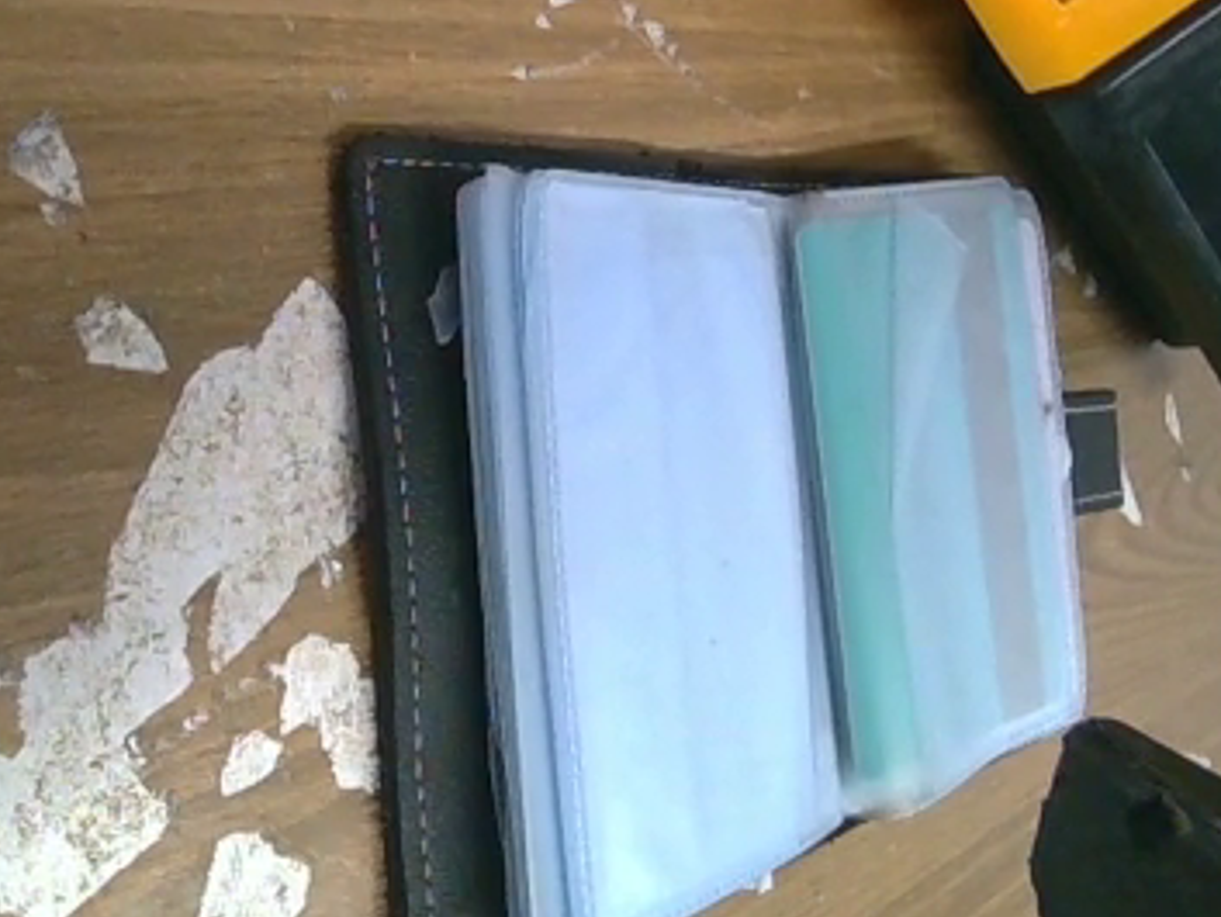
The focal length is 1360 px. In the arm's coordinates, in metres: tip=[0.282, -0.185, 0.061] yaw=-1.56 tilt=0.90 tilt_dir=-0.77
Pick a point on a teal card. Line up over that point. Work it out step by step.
Teal card: pixel (935, 489)
Going straight down, the gripper lands at: (99, 734)
Gap right in the picture ≈ 0.136 m
Gap up in the picture ≈ 0.025 m
Picture right, in the arm's axes = (cos(yaw), sin(yaw)) = (cos(-1.56), sin(-1.56)) = (0.011, -1.000)
Picture up, in the arm's axes = (-sin(yaw), cos(yaw)) = (1.000, 0.011)
Move = gap right × picture right + gap up × picture up = 0.136 × (0.011, -1.000) + 0.025 × (1.000, 0.011) = (0.026, -0.136) m
Goal = tip + move = (0.282, -0.185) + (0.026, -0.136) = (0.308, -0.321) m
Distance to move = √(0.026² + (-0.136)²) = 0.138 m
Lined up already (within 0.02 m)? 0.138 ≥ 0.02, so no
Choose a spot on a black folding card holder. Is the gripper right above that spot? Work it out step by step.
Black folding card holder: pixel (721, 558)
Going straight down, the gripper lands at: (99, 734)
Gap right in the picture ≈ 0.085 m
Gap up in the picture ≈ 0.015 m
Picture right, in the arm's axes = (cos(yaw), sin(yaw)) = (cos(-1.56), sin(-1.56)) = (0.011, -1.000)
Picture up, in the arm's axes = (-sin(yaw), cos(yaw)) = (1.000, 0.011)
Move = gap right × picture right + gap up × picture up = 0.085 × (0.011, -1.000) + 0.015 × (1.000, 0.011) = (0.016, -0.085) m
Goal = tip + move = (0.282, -0.185) + (0.016, -0.085) = (0.298, -0.270) m
Distance to move = √(0.016² + (-0.085)²) = 0.086 m
Lined up (within 0.02 m)? 0.086 ≥ 0.02, so no
